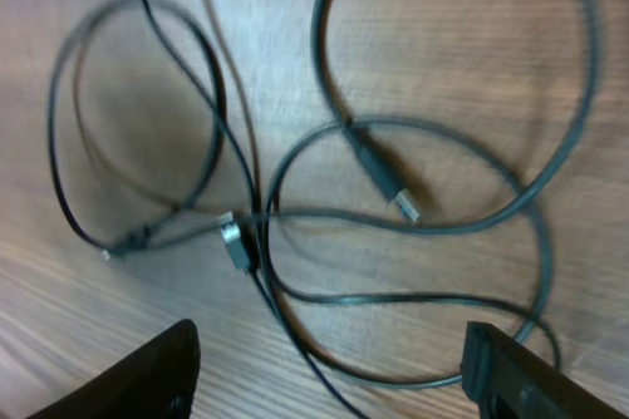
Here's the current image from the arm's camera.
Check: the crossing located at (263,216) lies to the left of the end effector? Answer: yes
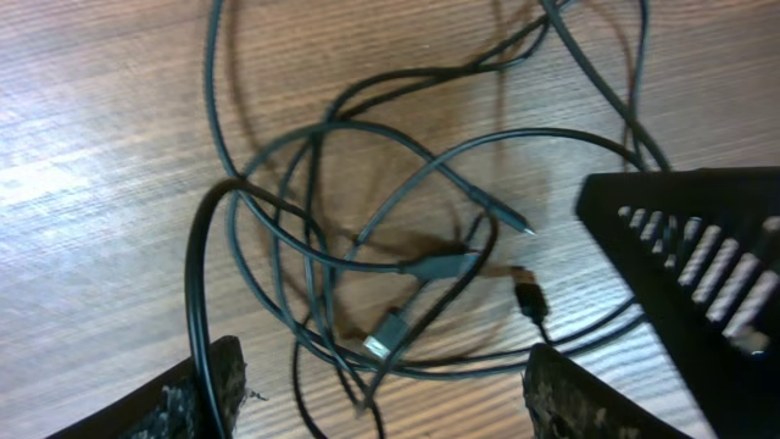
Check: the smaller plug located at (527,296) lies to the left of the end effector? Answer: no
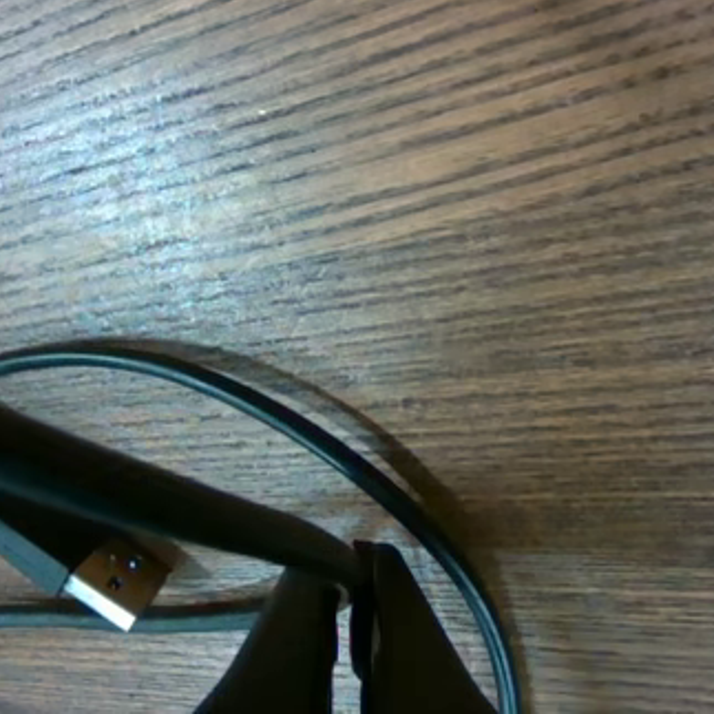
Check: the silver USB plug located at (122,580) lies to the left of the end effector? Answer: yes
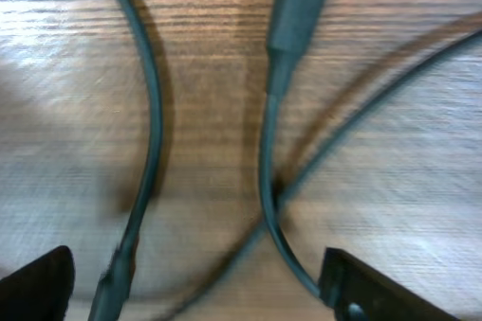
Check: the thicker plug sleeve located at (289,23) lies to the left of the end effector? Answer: no
